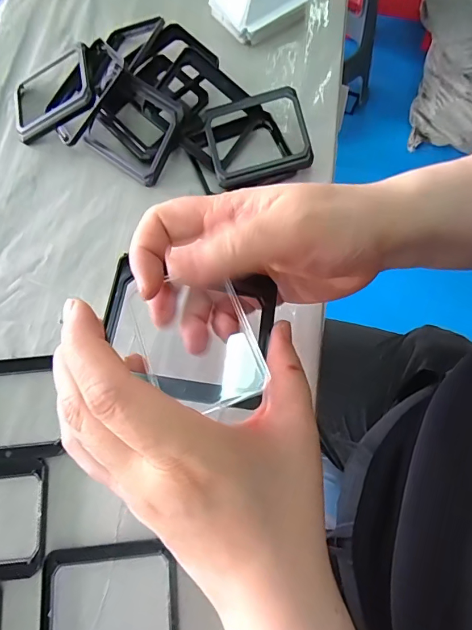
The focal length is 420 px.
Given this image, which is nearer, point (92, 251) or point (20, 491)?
point (20, 491)

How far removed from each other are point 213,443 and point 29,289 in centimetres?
24.0

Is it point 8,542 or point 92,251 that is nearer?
point 8,542

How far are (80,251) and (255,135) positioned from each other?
179 millimetres

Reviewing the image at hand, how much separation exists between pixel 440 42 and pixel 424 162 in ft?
1.024

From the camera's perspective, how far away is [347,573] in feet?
1.106

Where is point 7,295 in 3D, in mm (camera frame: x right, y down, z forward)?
(-175, -14, 324)

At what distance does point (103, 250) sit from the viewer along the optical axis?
330 mm

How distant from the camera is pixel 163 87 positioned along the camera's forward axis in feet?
1.233

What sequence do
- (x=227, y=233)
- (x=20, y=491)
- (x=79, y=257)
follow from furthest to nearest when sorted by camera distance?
(x=79, y=257)
(x=20, y=491)
(x=227, y=233)

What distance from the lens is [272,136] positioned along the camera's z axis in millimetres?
366

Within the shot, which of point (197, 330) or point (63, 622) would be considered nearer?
point (197, 330)

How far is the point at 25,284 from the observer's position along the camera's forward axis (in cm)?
32.5

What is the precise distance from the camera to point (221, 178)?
1.109 ft

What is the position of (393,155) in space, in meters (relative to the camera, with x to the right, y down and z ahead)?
(0.475, -0.480, 1.254)

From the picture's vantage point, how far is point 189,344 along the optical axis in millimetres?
211

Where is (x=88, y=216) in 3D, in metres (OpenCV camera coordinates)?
(-0.119, -0.079, 0.341)

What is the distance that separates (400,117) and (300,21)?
3.451 feet

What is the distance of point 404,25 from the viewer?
129.8 cm

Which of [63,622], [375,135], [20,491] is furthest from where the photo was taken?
[375,135]

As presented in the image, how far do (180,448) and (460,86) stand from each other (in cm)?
132.9

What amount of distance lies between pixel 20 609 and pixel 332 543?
0.233 meters

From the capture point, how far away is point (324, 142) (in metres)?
0.381
